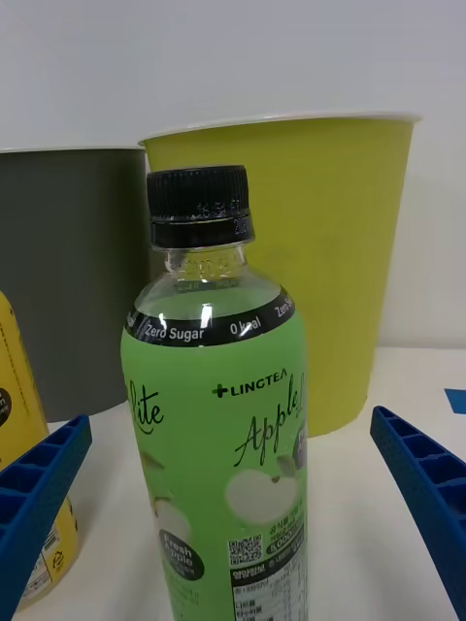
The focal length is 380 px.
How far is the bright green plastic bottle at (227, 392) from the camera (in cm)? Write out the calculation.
Physical size ≈ 5.7 cm
Endpoints: (127, 393), (305, 392)
Size in pixels = sqrt((305 - 127)^2 + (393 - 392)^2) = 178 px
Depth = focal length * physical size / size in pixels = 380 * 5.7 / 178 = 12.2 cm
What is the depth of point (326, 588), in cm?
19.6
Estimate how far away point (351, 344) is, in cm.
28.1
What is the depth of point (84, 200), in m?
0.286
